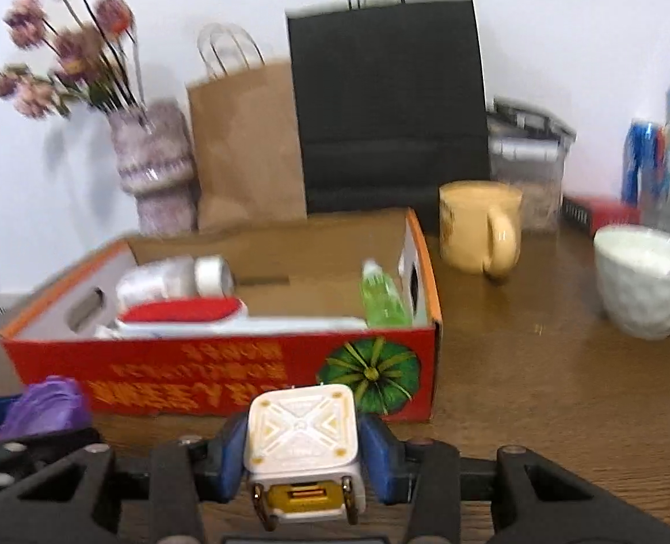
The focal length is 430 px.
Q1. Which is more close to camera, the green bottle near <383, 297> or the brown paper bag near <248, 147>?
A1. The green bottle.

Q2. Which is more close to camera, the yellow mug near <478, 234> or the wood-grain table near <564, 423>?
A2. The wood-grain table.

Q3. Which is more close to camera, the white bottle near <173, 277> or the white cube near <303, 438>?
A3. The white cube.

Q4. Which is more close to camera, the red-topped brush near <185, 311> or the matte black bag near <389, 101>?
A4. The red-topped brush.

